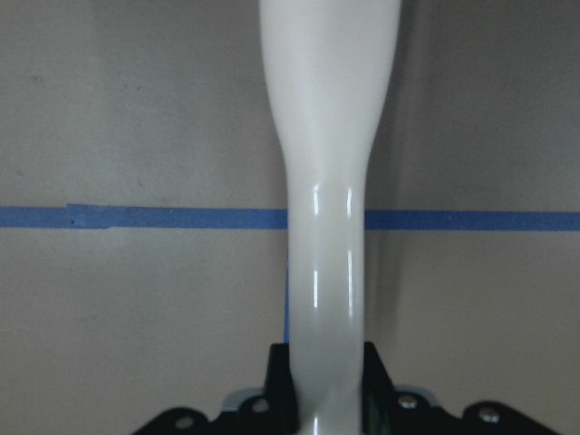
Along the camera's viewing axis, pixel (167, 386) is 21.8 centimetres out.
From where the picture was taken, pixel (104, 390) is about 21.6 centimetres away.
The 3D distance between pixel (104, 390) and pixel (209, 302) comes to 7.6 centimetres.
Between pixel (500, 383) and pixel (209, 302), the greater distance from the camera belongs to pixel (500, 383).
